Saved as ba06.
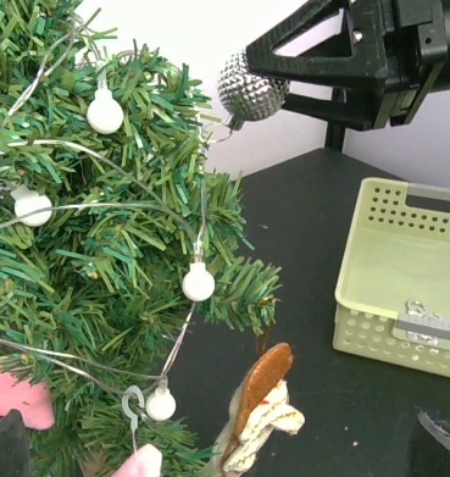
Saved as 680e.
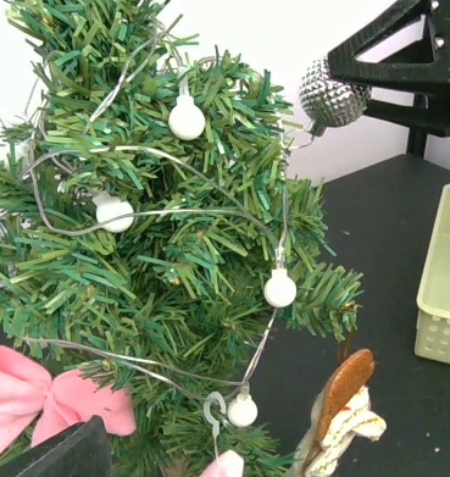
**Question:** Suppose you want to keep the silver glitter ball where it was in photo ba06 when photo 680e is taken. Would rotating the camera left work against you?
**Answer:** yes

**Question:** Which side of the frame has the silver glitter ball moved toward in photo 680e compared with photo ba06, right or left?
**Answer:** right

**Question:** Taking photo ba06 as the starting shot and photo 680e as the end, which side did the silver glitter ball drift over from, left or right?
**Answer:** left

